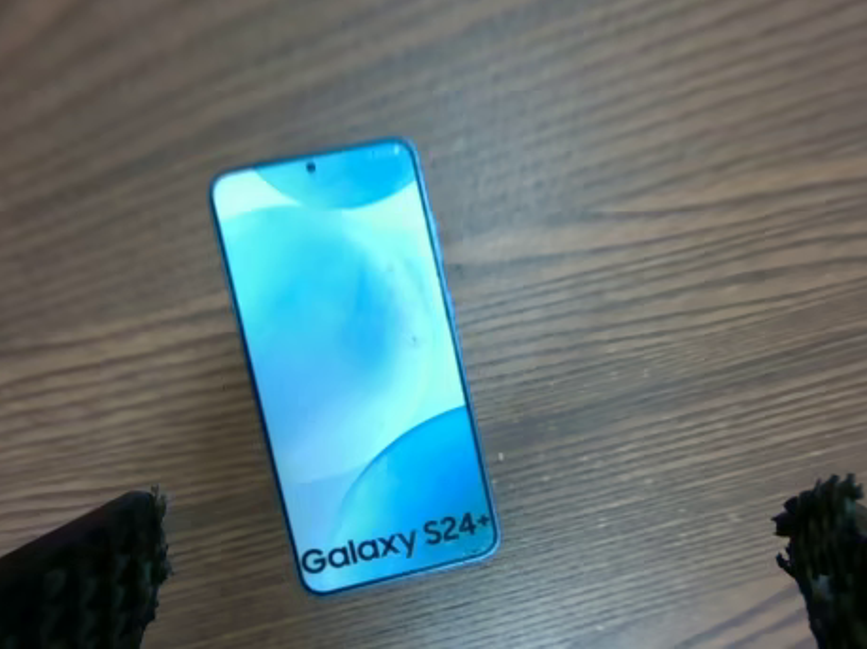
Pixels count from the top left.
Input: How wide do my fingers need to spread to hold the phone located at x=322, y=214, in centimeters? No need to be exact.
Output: 7 centimeters wide.
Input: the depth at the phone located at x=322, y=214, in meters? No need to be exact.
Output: I'd estimate 0.22 meters.
